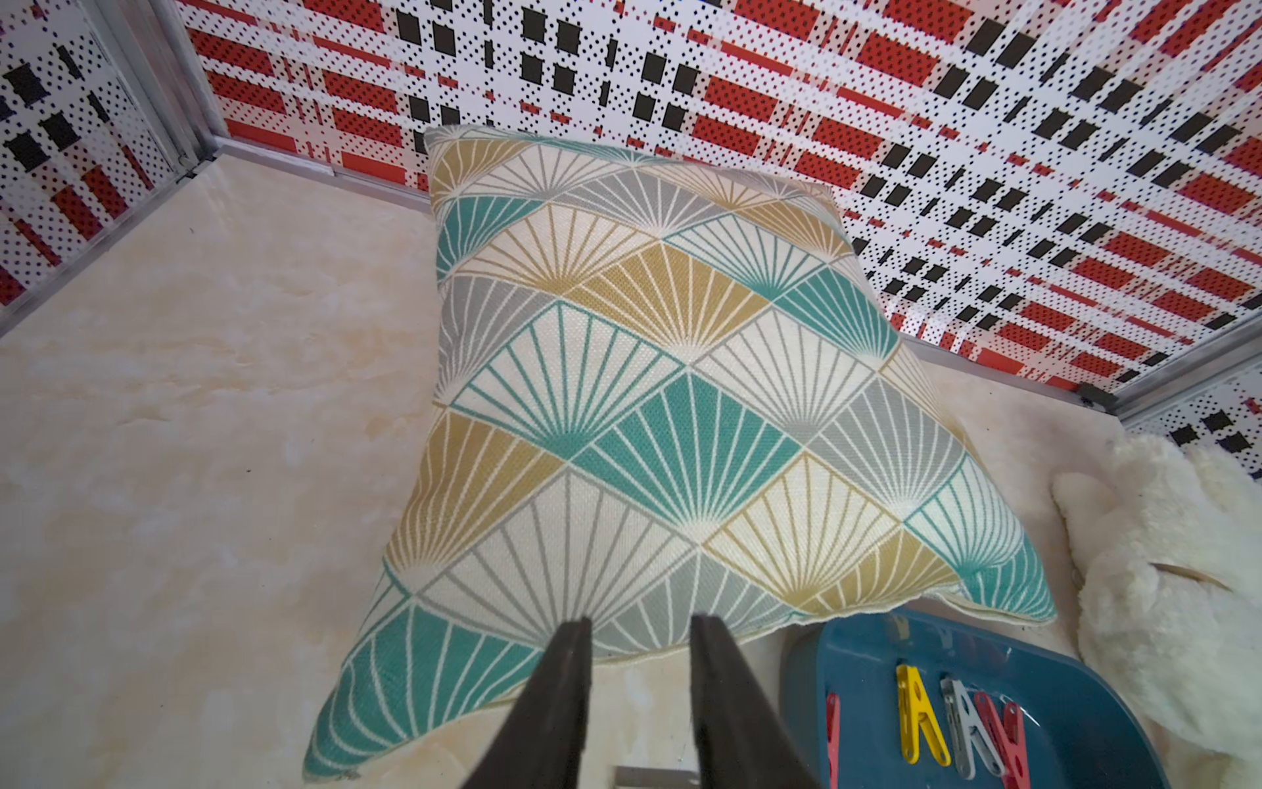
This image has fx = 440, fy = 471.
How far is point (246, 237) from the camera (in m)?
0.394
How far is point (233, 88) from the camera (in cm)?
44.5
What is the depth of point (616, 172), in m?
0.302
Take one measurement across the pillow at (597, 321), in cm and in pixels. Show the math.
Actual span ≈ 31.8 cm
Edges: (557, 140), (670, 649)
Span in the image = √((670 - 557)² + (649 - 140)²) = 521 px
